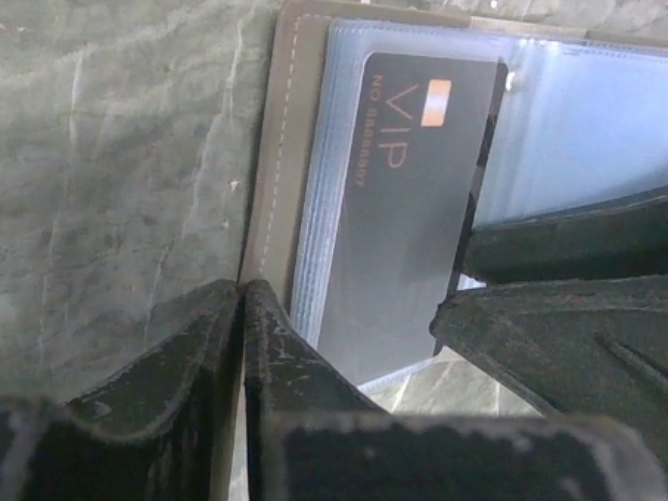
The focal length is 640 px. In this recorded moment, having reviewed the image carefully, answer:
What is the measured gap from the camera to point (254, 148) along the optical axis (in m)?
0.140

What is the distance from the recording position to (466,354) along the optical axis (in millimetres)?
157

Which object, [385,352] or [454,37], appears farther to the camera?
[385,352]

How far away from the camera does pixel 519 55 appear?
6.76 inches

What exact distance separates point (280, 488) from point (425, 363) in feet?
0.560

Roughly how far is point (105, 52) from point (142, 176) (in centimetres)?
2.6

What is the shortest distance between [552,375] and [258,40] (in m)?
0.098

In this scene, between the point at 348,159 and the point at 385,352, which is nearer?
the point at 348,159

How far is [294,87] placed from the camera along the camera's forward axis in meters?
0.139

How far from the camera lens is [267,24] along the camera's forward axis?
0.131m

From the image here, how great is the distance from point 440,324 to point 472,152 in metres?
0.047

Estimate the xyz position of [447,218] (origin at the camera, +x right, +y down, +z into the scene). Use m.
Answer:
(0.030, -0.009, 0.175)

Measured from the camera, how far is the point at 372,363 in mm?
181

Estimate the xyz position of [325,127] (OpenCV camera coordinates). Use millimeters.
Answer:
(-2, -28, 145)

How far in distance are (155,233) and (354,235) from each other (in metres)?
0.051

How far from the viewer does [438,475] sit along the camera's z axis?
0.109 ft

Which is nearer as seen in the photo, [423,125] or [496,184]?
[423,125]

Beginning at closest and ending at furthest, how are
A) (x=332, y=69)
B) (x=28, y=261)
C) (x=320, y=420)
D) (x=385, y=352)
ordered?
(x=320, y=420)
(x=28, y=261)
(x=332, y=69)
(x=385, y=352)

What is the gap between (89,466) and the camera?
4.3cm

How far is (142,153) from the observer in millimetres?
125

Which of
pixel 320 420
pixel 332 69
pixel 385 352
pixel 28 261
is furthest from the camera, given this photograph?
pixel 385 352

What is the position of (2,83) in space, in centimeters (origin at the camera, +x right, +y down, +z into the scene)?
(-5.8, -2.9, 10.4)

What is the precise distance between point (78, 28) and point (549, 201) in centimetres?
14.5
